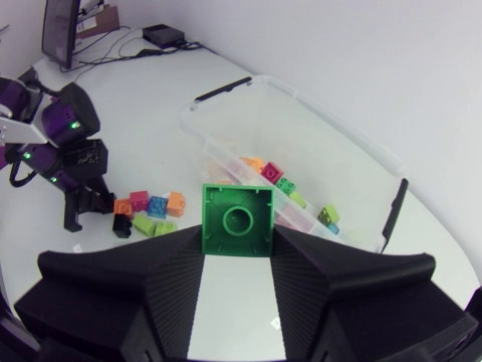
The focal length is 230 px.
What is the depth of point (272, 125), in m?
0.41
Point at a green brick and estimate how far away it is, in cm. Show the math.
Position in the image: (236, 205)
Edge pixels: (236, 256), (238, 185)
Size in pixels = √((238 − 236)² + (256 − 185)²) = 71 px
True size ≈ 3.2 cm
Distance from the camera = focal length × true size ÷ size in pixels = 230 × 3.2 ÷ 71 = 10.4 cm
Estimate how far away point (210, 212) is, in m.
0.10
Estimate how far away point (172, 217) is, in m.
0.37
